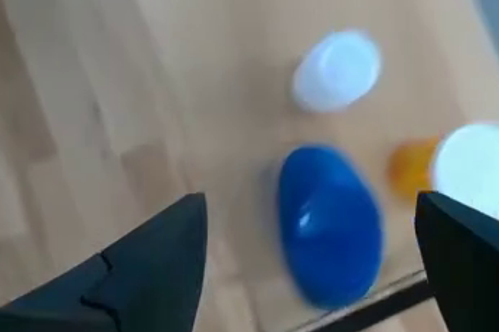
Operator: Between the white cap at [338, 72] and the image centre, which has the smaller pixel x-coordinate, the object or the centre?
Robot: The centre.
Operator: Of two statements, 'the blue bottle at [330, 230] is left of the centre' and 'the blue bottle at [330, 230] is right of the centre', which is false, the second or the first?
Robot: The first.
Operator: With columns numbered from the right edge, is the column shift that would bring the blue bottle at [330, 230] to the centre negative or positive?
Robot: Positive.
